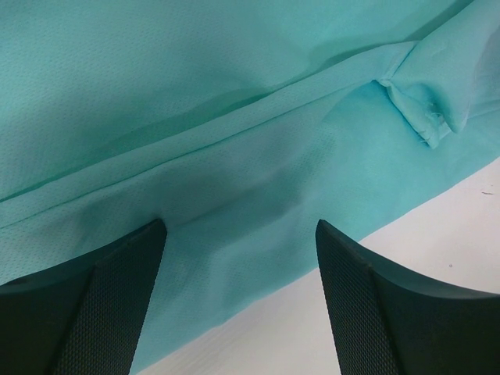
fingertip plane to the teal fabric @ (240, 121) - 3.4 cm
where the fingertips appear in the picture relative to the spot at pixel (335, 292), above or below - above
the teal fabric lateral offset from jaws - 0.1 cm right
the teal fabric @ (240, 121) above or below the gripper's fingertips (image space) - above
